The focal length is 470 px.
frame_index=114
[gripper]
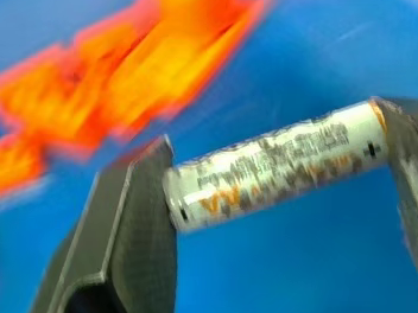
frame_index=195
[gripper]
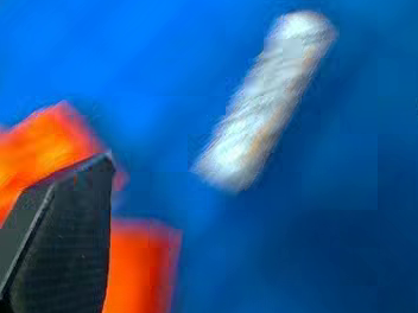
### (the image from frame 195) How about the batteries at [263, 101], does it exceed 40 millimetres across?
No.

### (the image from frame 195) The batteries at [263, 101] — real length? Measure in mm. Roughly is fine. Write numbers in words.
Sixty-nine millimetres.

